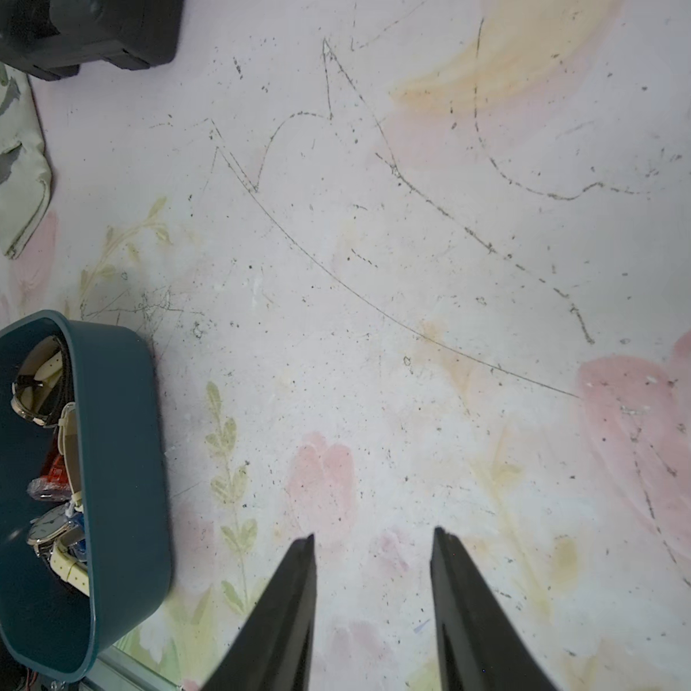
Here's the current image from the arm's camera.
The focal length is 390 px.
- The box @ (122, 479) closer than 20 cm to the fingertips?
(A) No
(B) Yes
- (A)
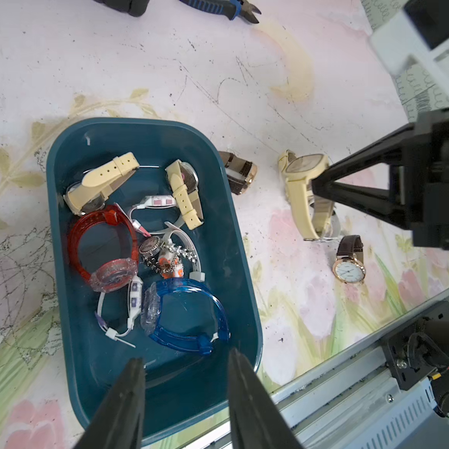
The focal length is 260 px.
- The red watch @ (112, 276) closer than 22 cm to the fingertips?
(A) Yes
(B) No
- (A)
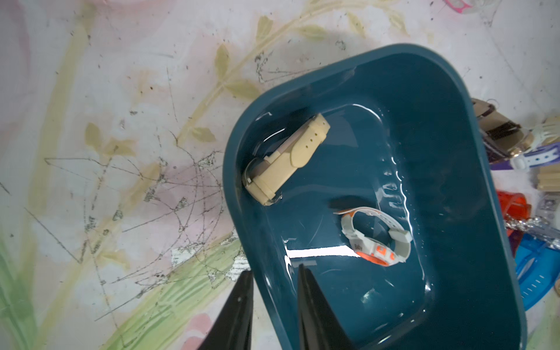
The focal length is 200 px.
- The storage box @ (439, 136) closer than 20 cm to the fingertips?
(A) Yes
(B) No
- (A)
